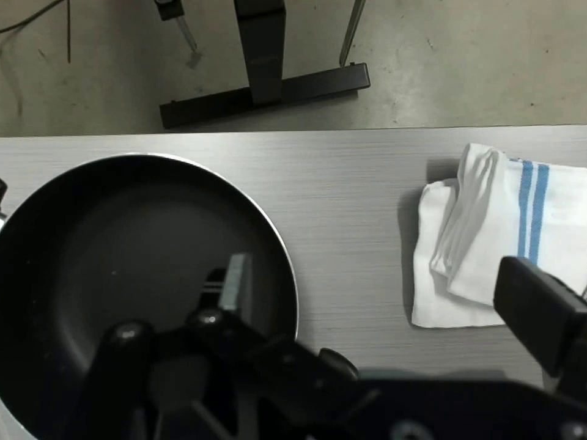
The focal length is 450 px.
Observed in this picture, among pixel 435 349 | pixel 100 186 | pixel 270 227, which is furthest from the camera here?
pixel 435 349

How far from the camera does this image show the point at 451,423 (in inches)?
3.29

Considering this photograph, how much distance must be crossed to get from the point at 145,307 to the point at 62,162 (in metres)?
0.169

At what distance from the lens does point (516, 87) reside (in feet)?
4.734

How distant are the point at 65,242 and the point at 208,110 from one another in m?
0.965

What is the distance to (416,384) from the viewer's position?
0.096 meters

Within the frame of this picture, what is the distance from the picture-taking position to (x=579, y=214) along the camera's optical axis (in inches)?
17.61

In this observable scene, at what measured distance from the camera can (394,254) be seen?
45.8cm

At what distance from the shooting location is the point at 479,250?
0.427m

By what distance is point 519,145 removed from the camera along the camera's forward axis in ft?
1.516

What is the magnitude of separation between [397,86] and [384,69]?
2.64 inches

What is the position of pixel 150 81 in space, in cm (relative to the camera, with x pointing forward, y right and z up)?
(138.6, -44.5, 43.0)

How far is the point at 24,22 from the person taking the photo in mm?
1373

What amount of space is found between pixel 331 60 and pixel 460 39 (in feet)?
1.385

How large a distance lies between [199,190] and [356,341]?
218mm

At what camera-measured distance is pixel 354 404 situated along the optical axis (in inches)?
3.12

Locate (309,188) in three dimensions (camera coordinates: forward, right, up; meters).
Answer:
(0.456, 0.016, 0.032)

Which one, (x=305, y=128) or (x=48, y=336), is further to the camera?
(x=305, y=128)

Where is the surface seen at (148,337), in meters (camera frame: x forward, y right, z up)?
(0.104, -0.034, -0.028)

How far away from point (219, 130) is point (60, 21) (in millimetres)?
587

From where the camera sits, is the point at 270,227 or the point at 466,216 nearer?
the point at 270,227

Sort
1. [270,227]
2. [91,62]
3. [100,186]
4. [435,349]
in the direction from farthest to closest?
[91,62] → [435,349] → [100,186] → [270,227]
